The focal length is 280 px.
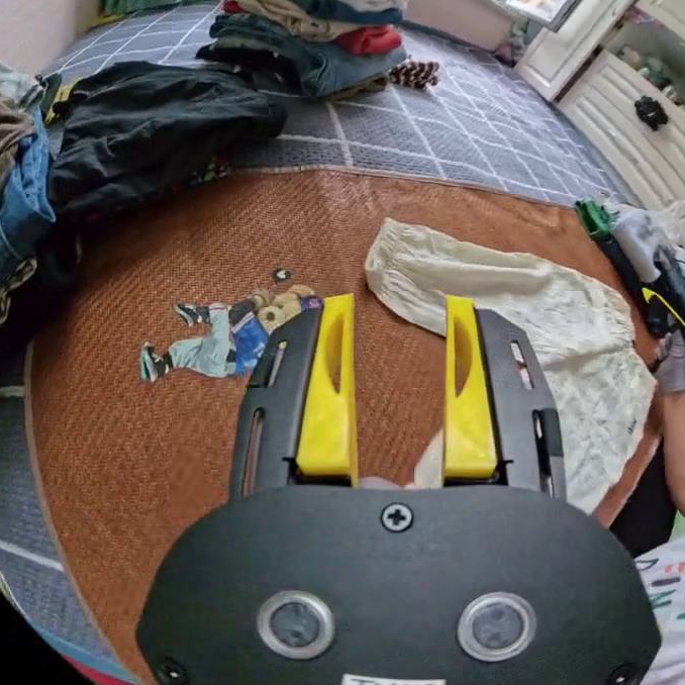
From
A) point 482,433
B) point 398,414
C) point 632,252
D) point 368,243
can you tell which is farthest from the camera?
point 632,252

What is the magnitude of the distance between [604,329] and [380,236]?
0.602m

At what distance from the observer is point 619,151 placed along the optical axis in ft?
3.113

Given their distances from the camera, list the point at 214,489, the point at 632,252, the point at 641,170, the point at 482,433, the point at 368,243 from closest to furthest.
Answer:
the point at 482,433
the point at 214,489
the point at 368,243
the point at 632,252
the point at 641,170

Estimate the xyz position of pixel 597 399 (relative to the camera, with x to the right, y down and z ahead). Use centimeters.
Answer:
(51.7, 14.3, 43.3)

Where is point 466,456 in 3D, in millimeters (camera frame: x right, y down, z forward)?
(30, 29, 64)

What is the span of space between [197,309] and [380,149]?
0.494m

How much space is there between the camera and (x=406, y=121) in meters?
0.608

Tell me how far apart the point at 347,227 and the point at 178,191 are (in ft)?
0.900

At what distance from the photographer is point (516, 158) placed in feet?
2.472

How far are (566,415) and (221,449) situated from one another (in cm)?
52.7

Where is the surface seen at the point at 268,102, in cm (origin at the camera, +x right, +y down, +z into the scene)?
(-13.8, -36.4, 34.3)

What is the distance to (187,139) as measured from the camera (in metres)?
0.294

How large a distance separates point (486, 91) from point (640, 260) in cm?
121.0

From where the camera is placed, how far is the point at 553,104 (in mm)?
1236

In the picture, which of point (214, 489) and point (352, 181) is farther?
point (352, 181)

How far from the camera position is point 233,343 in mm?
325

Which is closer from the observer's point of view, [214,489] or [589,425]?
[214,489]

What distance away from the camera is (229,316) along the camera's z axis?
334mm

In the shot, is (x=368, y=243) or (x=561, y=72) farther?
(x=561, y=72)

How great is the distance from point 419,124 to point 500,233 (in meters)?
0.407

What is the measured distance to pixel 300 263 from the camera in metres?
0.381

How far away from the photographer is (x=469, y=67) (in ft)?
3.688
